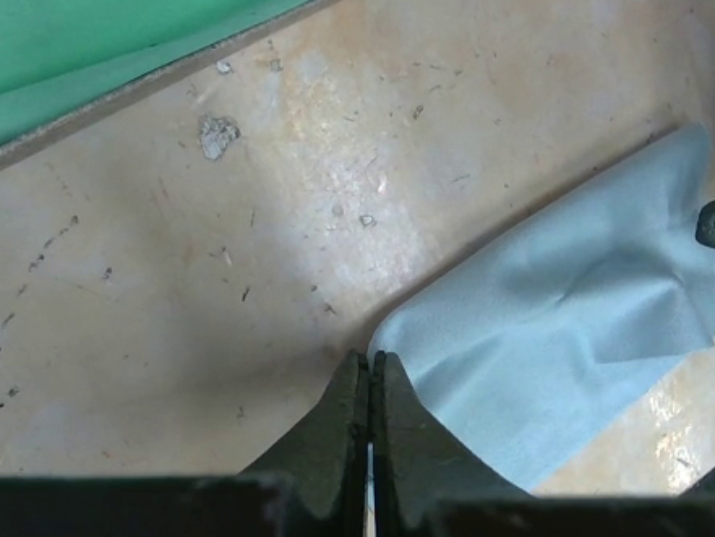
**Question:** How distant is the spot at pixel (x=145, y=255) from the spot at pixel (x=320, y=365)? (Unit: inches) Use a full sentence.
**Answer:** Between the spot at pixel (x=320, y=365) and the spot at pixel (x=145, y=255), the distance is 2 in.

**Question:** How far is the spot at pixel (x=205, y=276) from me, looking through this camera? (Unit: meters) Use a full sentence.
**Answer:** The distance between the lens and the spot at pixel (x=205, y=276) is 0.14 m.

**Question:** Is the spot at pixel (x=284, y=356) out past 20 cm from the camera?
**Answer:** No

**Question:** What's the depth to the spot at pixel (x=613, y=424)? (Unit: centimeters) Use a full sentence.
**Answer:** Relative to the camera, the spot at pixel (x=613, y=424) sits at a depth of 19 cm.

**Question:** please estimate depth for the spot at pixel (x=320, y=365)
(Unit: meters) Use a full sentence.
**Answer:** The spot at pixel (x=320, y=365) sits 0.15 m from the camera.

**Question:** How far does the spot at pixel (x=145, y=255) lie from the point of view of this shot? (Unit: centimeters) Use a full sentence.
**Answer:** In this image, the depth of the spot at pixel (x=145, y=255) is roughly 13 cm.

